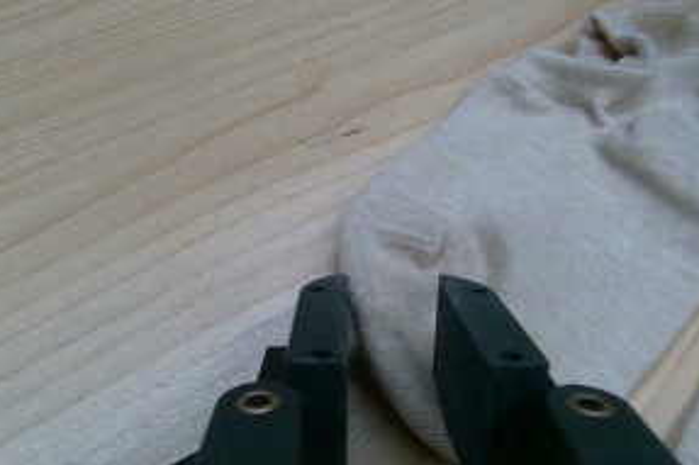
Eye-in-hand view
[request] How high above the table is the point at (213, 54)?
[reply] Roughly 0.0 centimetres.
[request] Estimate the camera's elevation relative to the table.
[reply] Roughly 10.5 centimetres.
